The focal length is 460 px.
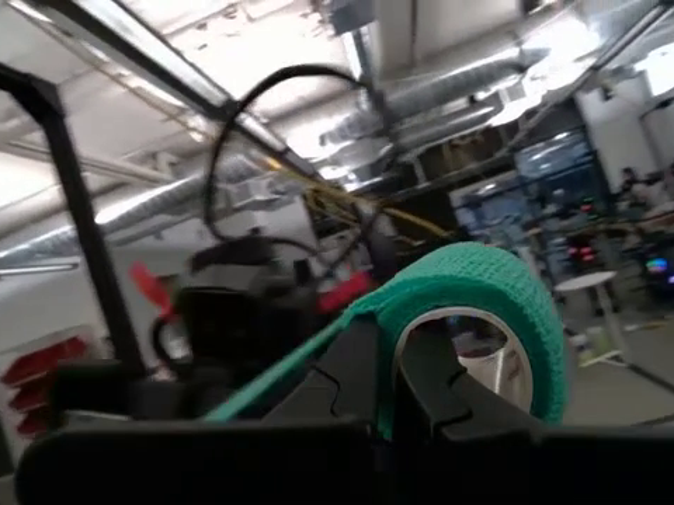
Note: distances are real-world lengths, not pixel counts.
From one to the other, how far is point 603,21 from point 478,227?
2.26 m

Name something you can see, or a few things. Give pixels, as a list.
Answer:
- teal band (501, 286)
- strip (299, 357)

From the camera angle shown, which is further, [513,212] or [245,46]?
[513,212]

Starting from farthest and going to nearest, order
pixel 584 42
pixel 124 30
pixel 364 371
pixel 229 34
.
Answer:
pixel 584 42
pixel 229 34
pixel 124 30
pixel 364 371

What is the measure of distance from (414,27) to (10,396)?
16.643 ft

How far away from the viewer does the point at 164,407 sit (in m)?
0.21

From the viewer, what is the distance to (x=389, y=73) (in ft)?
13.98

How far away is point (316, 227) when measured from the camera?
523.8cm

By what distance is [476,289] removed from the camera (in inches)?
3.69

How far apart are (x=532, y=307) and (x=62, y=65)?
345.2 cm

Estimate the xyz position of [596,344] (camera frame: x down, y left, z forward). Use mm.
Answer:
(724, -2033, 3566)

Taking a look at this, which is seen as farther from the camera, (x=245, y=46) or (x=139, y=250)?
(x=139, y=250)

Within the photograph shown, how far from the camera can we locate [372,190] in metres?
5.27

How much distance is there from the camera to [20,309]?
4489 millimetres

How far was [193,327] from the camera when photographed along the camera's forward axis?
24.4 cm

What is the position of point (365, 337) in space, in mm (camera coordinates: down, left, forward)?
(16, -5, 87)

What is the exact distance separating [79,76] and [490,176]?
410.3cm

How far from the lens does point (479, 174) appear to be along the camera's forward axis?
5.20 meters
